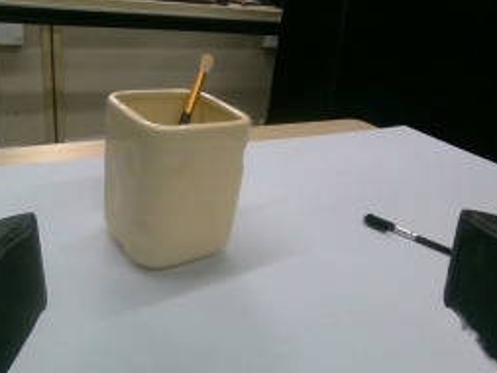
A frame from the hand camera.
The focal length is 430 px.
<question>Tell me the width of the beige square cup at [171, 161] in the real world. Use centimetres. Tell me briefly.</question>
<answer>Approximately 9.9 centimeters.</answer>
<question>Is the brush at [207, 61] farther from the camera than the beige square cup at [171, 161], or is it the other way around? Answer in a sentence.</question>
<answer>The brush is farther.</answer>
